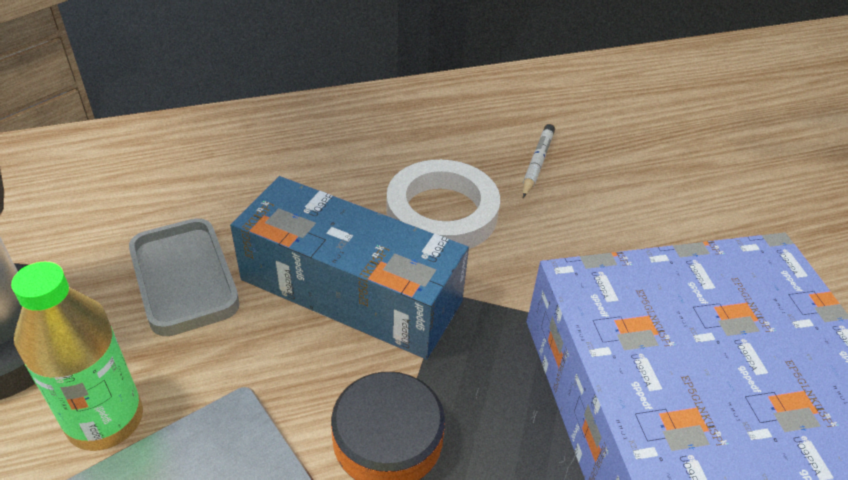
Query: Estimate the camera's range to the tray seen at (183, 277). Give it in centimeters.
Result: 68.5 cm
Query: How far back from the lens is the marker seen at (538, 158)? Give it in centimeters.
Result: 81.6 cm
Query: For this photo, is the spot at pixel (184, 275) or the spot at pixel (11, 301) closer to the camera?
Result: the spot at pixel (11, 301)
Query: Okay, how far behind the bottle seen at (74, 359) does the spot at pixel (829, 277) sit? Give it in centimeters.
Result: 23.6 cm
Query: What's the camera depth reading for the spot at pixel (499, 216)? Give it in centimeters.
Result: 76.6 cm
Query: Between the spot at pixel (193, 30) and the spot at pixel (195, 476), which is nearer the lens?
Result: the spot at pixel (195, 476)
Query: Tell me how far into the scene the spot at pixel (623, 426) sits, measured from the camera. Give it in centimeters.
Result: 50.3 cm
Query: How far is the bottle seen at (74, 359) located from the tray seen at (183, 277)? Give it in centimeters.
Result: 20.1 cm
